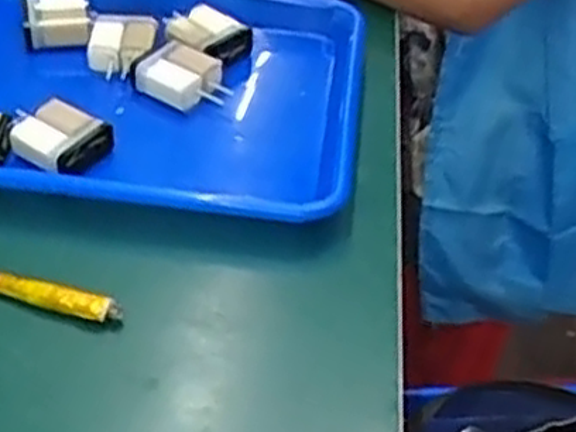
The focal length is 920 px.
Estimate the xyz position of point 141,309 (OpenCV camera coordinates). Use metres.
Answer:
(-0.085, 0.055, 0.537)

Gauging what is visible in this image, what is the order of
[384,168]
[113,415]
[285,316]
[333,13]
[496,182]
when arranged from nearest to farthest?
[113,415] → [285,316] → [384,168] → [333,13] → [496,182]

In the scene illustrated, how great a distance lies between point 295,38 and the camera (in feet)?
2.42

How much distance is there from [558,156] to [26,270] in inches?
22.60

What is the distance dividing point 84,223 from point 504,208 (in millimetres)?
530

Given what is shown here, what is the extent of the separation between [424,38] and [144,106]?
0.52 m

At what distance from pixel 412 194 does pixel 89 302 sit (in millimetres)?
530

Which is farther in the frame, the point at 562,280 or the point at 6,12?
the point at 562,280

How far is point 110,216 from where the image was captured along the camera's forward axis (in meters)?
0.58

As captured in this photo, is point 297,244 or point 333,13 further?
point 333,13

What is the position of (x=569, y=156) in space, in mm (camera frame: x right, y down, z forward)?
(281, -60, 921)

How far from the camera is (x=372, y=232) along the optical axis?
2.009 ft

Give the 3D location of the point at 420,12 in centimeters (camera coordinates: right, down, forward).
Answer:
(11.6, -17.7, 82.0)

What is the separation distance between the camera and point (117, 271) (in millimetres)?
552

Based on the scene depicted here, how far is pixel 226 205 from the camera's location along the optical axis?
58.7cm

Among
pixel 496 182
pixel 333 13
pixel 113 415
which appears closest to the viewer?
pixel 113 415

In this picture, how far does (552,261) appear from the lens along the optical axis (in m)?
0.98

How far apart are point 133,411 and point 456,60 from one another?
0.54 meters

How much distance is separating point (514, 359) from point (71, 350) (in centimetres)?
105.6

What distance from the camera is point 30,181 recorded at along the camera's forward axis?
58.8 cm

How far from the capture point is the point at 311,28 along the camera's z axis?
0.74 m

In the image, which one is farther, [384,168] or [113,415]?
[384,168]

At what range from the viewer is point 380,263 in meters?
0.58
